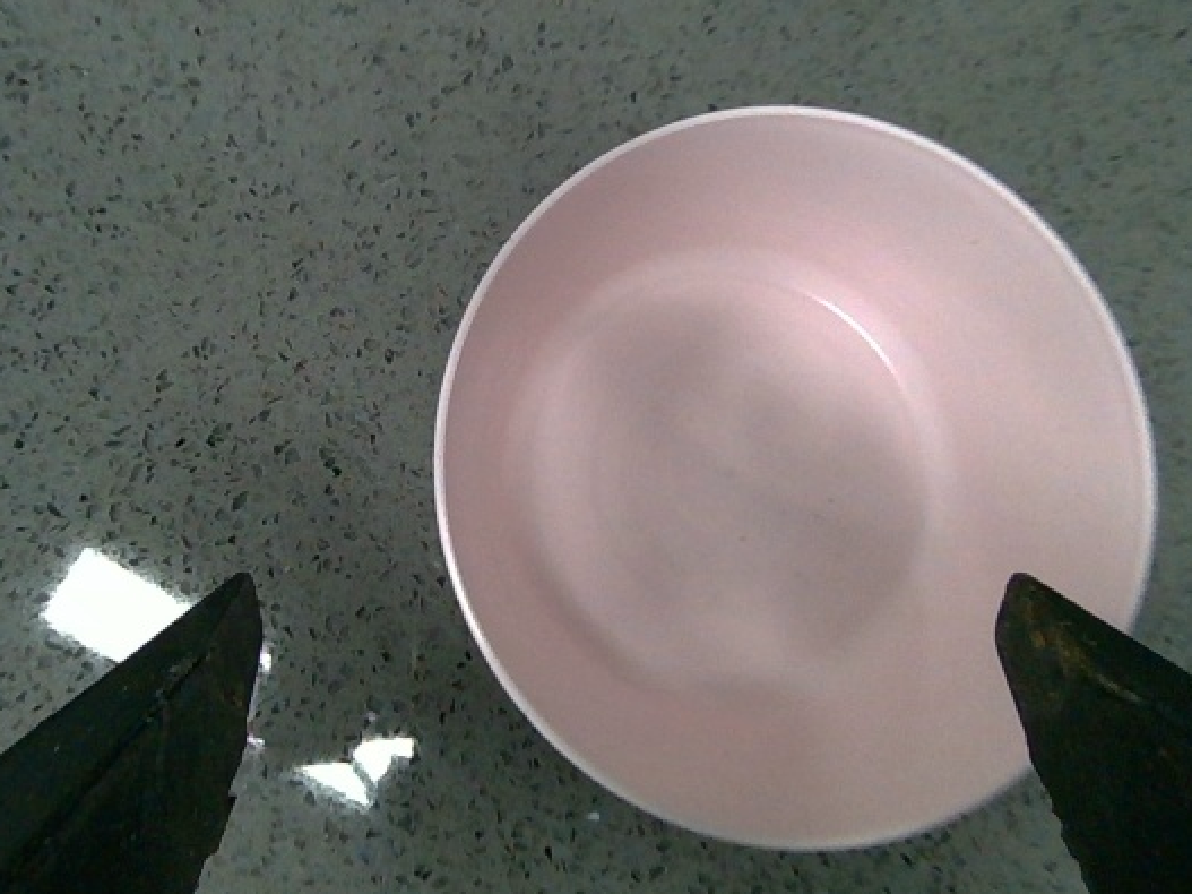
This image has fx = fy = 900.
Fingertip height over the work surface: 8.2 cm
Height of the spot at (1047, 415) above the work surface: 3.1 cm
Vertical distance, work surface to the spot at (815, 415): 0.0 cm
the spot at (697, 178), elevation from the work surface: 3.4 cm
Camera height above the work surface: 18.3 cm
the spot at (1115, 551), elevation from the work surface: 4.1 cm
